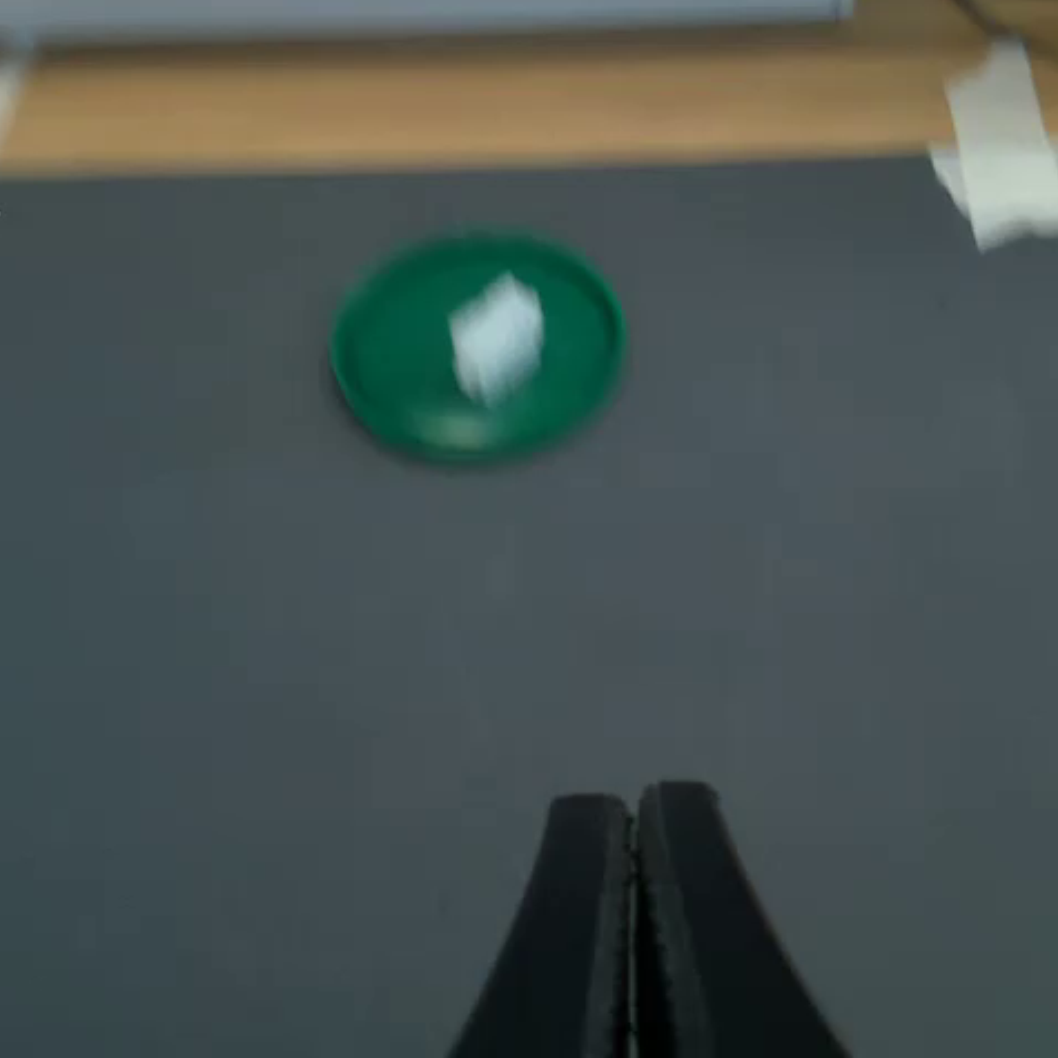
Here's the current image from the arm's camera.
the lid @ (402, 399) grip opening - 3 inches
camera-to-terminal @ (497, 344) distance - 15 inches
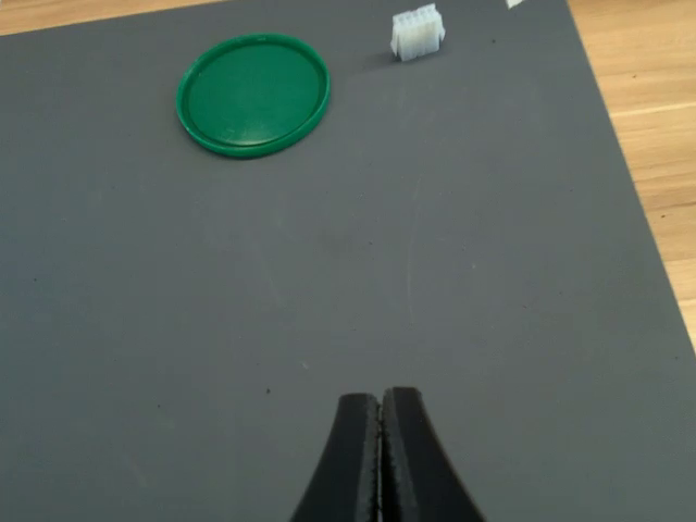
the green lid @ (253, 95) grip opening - 3 inches
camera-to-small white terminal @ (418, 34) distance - 15 inches
